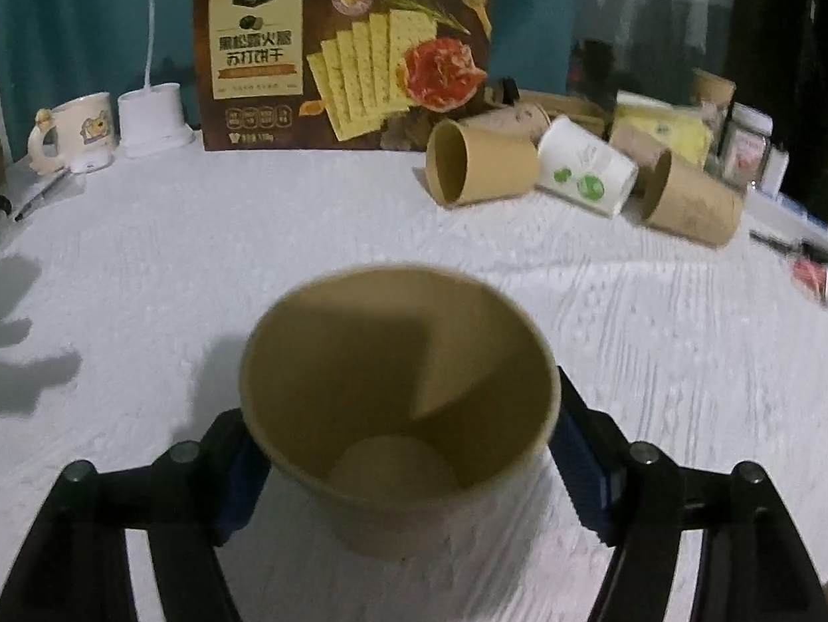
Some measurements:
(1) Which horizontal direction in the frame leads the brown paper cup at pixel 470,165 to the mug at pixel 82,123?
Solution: left
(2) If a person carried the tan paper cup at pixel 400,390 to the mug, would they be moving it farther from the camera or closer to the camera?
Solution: farther
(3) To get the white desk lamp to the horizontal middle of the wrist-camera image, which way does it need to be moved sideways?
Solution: right
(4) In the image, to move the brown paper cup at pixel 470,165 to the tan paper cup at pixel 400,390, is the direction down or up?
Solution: down
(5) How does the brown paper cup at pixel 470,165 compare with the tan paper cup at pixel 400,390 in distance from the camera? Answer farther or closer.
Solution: farther
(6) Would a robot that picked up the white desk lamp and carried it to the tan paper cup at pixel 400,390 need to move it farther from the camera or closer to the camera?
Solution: closer
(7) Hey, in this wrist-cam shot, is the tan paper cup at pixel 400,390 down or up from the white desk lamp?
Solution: down
